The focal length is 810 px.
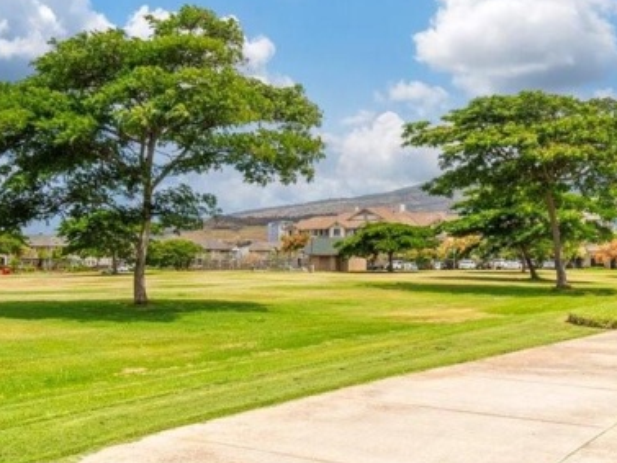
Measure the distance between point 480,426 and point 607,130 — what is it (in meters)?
33.0

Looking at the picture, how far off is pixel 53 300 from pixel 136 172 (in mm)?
9732

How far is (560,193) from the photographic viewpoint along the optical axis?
42723 mm

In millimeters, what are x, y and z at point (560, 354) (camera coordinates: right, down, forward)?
(4103, 2008, 13091)

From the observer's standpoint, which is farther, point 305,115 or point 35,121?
point 305,115

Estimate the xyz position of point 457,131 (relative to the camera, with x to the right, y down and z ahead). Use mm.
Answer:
(7526, -5010, 41334)

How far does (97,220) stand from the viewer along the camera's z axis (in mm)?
27205

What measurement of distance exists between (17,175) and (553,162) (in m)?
24.5

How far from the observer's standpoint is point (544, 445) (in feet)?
22.0

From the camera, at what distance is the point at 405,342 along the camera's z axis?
636 inches

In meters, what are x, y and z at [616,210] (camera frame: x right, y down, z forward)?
(17.37, -1.16, 45.93)

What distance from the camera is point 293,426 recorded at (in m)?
7.39

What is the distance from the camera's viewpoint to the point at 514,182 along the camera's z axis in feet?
134

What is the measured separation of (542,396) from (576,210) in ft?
127

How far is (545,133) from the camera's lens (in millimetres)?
38172

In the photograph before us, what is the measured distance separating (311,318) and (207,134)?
744 centimetres

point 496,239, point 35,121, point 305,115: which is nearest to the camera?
point 35,121

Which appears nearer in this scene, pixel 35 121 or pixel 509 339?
pixel 509 339

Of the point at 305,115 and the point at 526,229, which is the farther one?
the point at 526,229

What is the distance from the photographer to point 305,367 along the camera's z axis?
12.5 meters

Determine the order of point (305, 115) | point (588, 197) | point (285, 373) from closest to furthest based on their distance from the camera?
point (285, 373) → point (305, 115) → point (588, 197)

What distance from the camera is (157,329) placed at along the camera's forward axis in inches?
840

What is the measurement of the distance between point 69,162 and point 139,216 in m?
3.00
